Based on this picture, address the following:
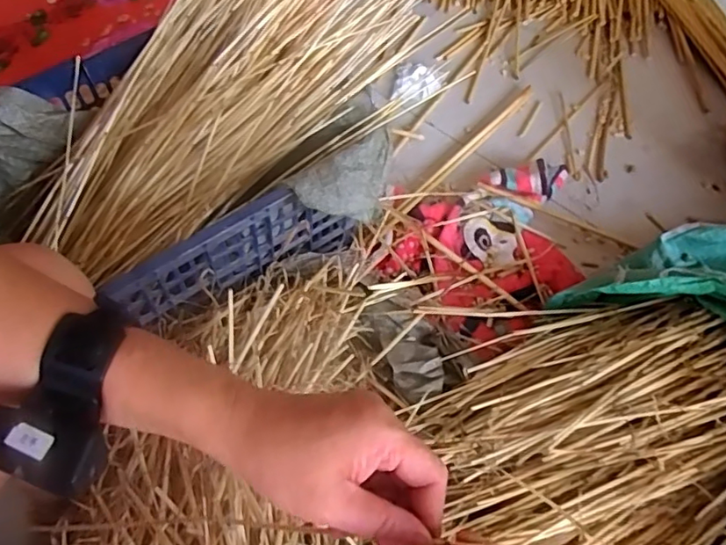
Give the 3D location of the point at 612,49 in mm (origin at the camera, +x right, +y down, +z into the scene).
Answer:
(499, -451, 1132)

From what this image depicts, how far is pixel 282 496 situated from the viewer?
11.11 inches

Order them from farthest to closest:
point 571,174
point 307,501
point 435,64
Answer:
point 435,64
point 571,174
point 307,501

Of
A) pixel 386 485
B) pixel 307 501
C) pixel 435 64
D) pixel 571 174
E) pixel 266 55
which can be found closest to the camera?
pixel 307 501

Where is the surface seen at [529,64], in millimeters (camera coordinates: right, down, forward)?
(330, -417, 1109)

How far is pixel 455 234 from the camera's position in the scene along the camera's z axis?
0.896 metres

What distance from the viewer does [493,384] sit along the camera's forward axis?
0.720 meters

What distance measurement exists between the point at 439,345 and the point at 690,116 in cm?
72.0

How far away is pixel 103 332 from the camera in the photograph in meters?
0.300

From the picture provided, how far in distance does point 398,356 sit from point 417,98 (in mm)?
544

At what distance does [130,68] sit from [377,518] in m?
0.633

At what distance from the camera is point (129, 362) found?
29.8 centimetres

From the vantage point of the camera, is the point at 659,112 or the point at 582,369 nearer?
the point at 582,369

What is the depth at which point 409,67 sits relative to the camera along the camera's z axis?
1.063 m

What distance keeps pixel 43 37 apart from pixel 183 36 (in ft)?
1.984

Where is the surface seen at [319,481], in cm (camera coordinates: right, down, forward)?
(-2.3, 10.2, 28.0)

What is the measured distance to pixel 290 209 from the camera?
654 mm

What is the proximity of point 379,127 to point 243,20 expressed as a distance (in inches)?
8.71

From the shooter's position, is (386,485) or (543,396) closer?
(386,485)

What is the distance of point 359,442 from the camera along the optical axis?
287 mm

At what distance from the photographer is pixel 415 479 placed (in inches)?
11.68

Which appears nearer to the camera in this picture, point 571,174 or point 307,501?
point 307,501

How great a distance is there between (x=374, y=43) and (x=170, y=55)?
261 mm
